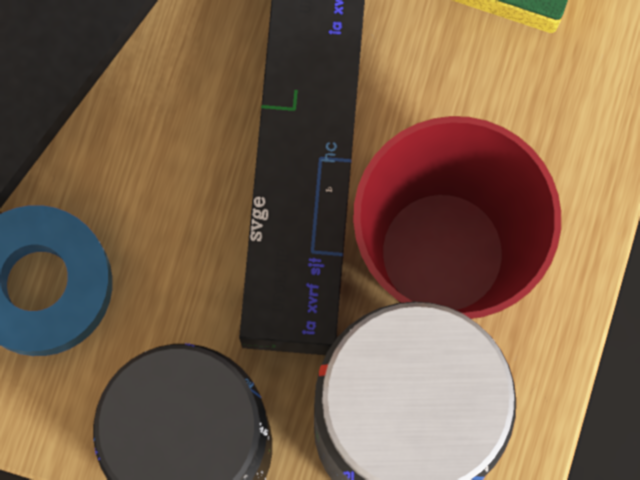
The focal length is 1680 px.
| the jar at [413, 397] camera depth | 647 mm. |
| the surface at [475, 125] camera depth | 735 mm. |
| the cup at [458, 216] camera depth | 814 mm. |
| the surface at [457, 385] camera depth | 648 mm. |
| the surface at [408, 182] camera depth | 787 mm. |
